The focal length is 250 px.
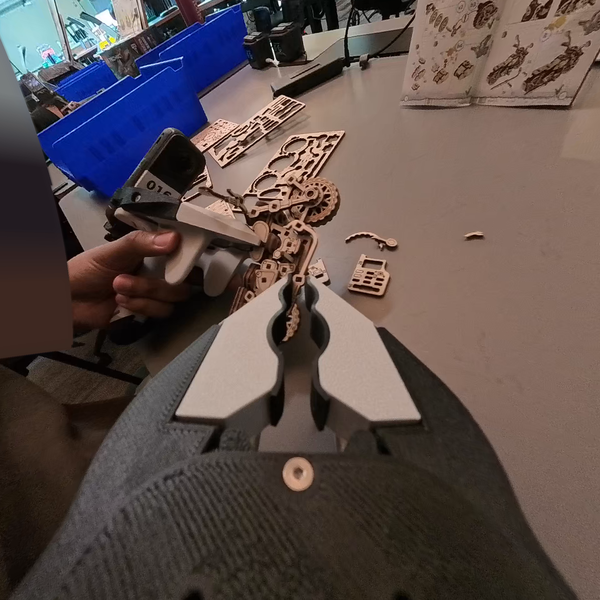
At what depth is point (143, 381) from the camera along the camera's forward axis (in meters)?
1.035

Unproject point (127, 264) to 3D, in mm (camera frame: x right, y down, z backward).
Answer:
(-137, -28, -199)

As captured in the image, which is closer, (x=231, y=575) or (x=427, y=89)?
(x=231, y=575)

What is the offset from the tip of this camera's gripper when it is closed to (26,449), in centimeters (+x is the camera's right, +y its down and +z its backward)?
(-18.1, 11.4, -1.4)

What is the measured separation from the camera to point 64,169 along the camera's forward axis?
19.20 inches

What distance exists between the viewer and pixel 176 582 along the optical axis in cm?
3.8

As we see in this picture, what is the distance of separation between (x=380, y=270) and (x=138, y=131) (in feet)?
1.744

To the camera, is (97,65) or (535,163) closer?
(535,163)

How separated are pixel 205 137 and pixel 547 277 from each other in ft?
1.867

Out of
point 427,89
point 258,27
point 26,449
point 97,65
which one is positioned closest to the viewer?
point 26,449

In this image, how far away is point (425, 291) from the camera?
0.601ft

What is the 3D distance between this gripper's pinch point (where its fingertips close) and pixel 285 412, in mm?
91

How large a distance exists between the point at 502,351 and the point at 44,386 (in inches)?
73.10

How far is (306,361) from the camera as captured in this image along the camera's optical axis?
0.183 m

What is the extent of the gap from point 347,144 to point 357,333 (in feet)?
1.036

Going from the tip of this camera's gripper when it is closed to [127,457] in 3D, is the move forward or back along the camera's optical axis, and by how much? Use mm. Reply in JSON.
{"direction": "back", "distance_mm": 97}

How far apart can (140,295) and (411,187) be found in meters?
0.265

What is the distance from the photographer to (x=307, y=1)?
1.641 m

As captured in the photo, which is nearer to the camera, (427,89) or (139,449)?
(139,449)

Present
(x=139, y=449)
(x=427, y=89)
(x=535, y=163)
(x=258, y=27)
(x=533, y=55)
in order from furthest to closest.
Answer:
(x=258, y=27), (x=427, y=89), (x=533, y=55), (x=535, y=163), (x=139, y=449)

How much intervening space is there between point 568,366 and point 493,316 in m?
0.041

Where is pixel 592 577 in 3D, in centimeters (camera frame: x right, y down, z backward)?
(11.3, 10.7, -9.7)

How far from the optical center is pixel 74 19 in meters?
3.754

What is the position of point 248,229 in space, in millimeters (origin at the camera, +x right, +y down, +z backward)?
(-34, -47, -168)

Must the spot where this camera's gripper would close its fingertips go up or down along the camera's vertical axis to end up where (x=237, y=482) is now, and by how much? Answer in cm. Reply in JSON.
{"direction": "down", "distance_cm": 5.0}

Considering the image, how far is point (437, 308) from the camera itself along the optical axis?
0.173 m

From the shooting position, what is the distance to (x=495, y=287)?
0.169 m
